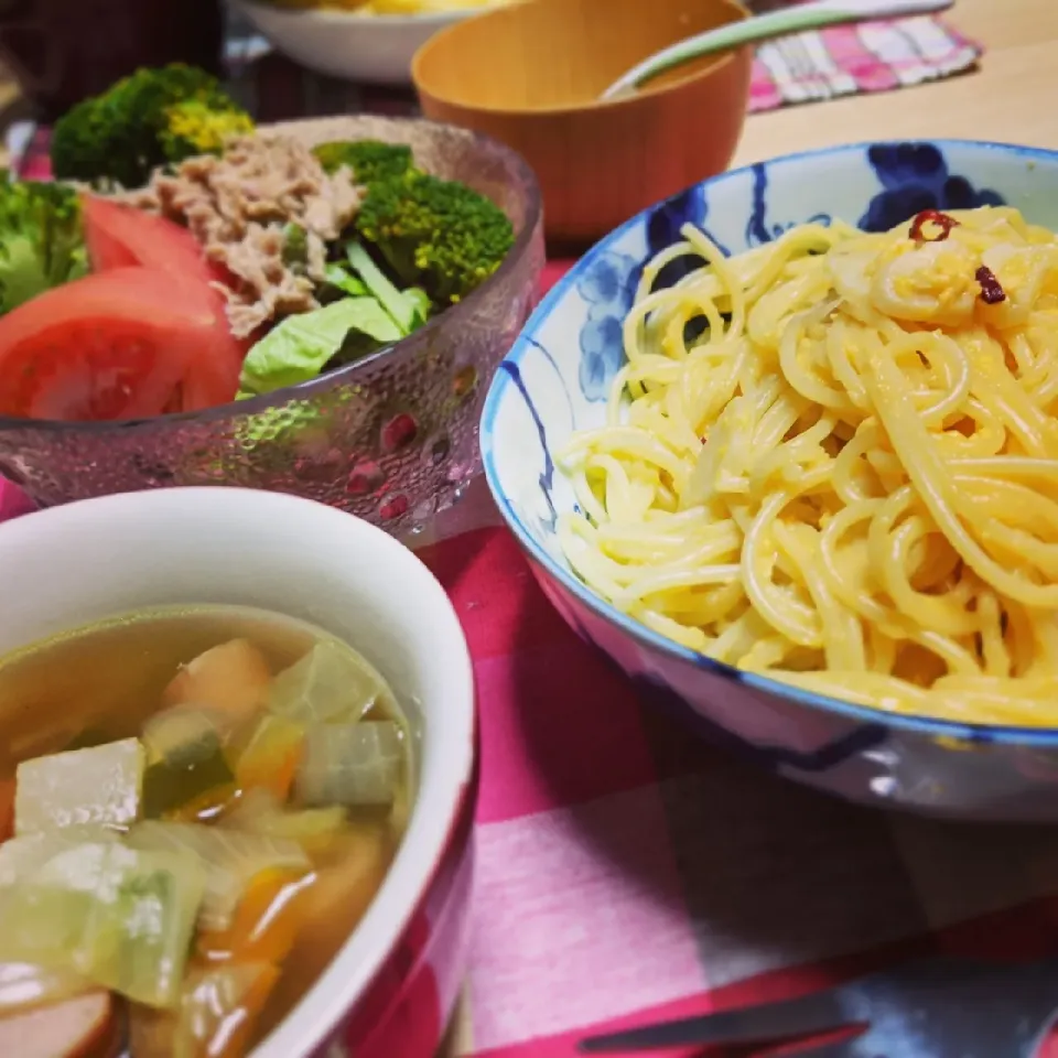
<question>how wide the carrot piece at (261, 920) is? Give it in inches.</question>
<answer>0.5 inches</answer>
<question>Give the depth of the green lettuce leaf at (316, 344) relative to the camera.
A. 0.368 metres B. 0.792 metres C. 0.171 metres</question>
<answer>A.</answer>
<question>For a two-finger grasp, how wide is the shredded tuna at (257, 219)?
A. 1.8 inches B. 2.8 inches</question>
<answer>A.</answer>
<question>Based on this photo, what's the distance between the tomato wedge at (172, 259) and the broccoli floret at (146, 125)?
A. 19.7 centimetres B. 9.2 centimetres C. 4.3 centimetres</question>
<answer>B.</answer>
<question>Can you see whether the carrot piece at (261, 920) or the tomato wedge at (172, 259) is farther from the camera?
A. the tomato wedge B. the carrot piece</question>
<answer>A.</answer>
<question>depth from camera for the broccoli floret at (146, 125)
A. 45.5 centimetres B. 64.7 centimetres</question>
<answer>A.</answer>
